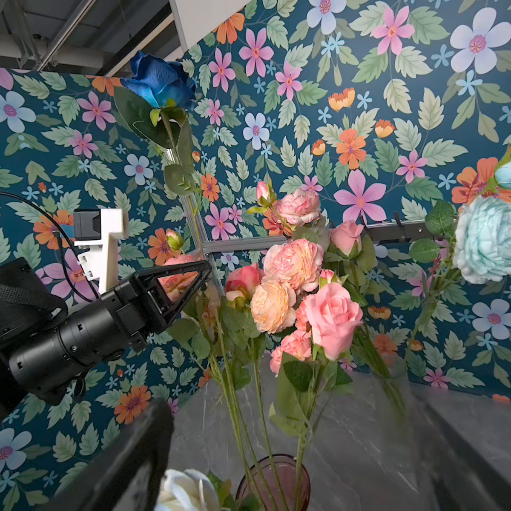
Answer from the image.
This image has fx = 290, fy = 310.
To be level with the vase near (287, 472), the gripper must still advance 0.162 m.
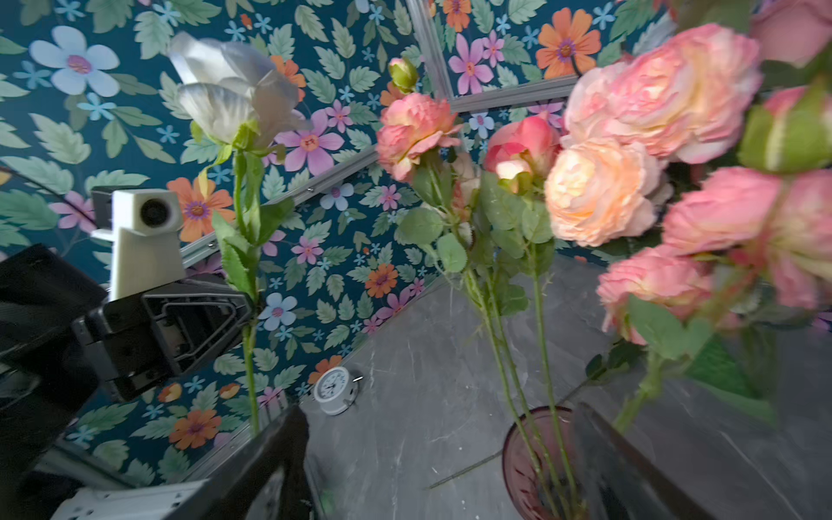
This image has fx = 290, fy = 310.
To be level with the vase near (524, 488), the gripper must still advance 0.085 m.
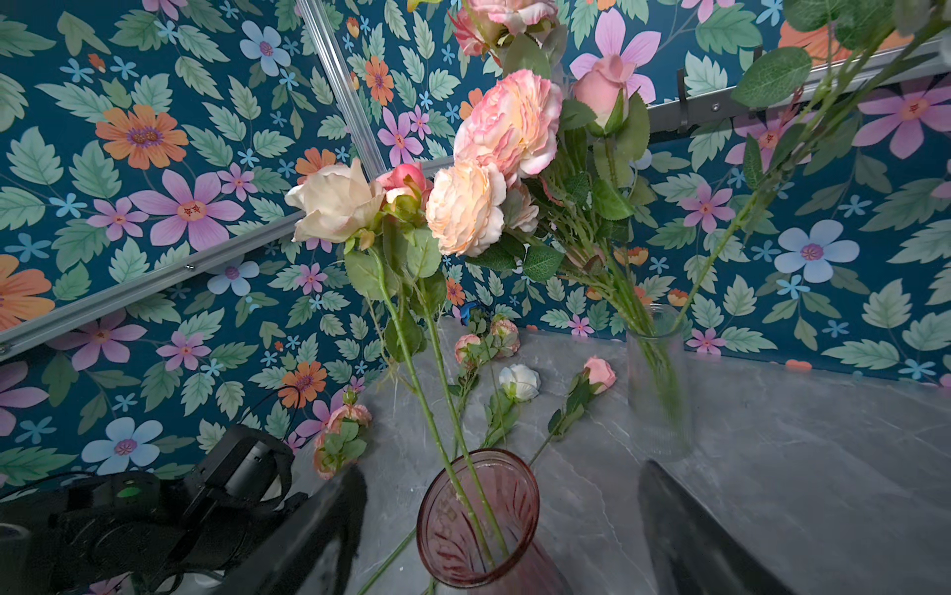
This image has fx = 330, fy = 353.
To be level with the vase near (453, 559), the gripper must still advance 0.081 m.
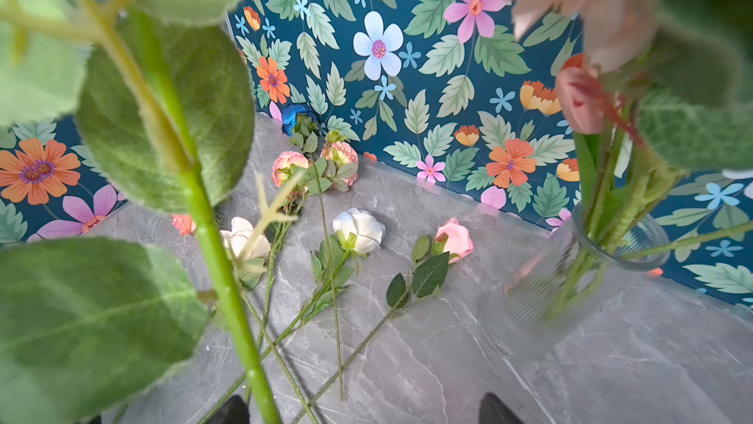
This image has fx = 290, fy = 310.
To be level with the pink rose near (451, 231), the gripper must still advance 0.321 m.
